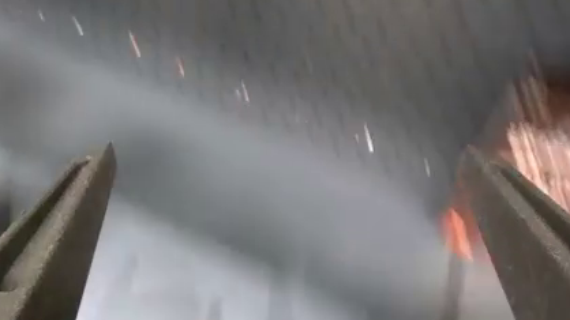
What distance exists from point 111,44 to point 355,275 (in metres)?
0.354

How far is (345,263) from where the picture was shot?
0.374m

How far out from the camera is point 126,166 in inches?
15.79

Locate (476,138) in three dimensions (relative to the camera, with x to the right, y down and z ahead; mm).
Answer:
(174, -20, 415)

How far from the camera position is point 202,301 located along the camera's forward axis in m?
0.321

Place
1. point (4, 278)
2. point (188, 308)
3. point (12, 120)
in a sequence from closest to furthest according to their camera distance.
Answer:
1. point (4, 278)
2. point (188, 308)
3. point (12, 120)

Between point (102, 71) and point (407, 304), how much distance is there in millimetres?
392

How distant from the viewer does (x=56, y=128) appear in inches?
16.46

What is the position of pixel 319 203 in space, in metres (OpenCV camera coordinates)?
(0.032, 0.041, 0.417)

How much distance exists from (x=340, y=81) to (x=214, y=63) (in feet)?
0.425

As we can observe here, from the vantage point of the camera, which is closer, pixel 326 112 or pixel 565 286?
pixel 565 286

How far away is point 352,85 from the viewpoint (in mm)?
426

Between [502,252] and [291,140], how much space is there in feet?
1.192

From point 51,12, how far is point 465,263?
496mm

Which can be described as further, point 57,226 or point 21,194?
point 21,194

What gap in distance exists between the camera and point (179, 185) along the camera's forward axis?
1.304ft

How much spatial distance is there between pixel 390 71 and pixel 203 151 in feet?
0.622

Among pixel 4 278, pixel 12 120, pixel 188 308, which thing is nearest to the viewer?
pixel 4 278

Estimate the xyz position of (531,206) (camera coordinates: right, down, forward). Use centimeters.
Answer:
(5.5, 1.0, 10.2)

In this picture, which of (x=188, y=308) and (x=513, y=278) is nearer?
(x=513, y=278)

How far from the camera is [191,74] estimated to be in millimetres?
471

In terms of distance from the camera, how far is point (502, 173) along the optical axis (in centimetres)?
11.1

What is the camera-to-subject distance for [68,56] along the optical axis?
0.499 meters
